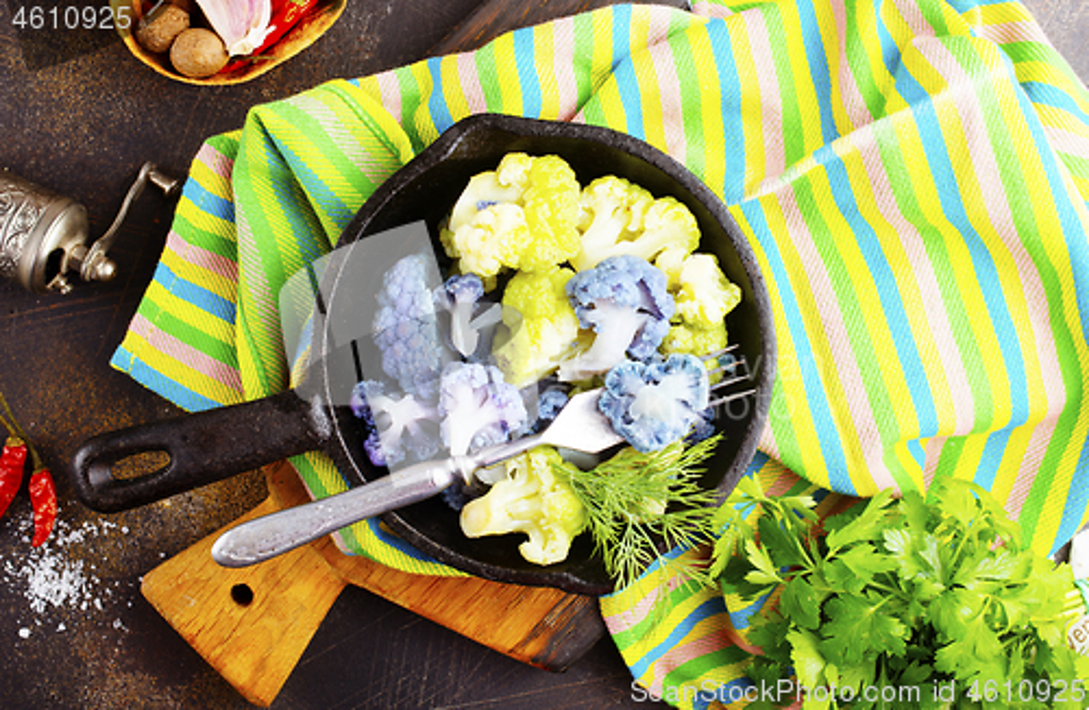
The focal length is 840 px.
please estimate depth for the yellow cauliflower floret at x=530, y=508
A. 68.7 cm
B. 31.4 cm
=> B
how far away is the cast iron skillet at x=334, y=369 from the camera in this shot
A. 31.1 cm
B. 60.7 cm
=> A
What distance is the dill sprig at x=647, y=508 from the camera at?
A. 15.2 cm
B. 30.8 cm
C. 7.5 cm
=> B
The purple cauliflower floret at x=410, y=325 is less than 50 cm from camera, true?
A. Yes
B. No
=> A
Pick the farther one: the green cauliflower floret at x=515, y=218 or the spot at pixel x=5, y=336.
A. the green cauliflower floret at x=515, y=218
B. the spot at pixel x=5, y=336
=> B
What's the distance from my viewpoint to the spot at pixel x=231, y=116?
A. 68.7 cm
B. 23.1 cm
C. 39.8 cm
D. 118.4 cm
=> C
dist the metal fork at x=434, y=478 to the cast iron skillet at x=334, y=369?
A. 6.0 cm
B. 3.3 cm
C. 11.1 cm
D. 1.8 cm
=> A
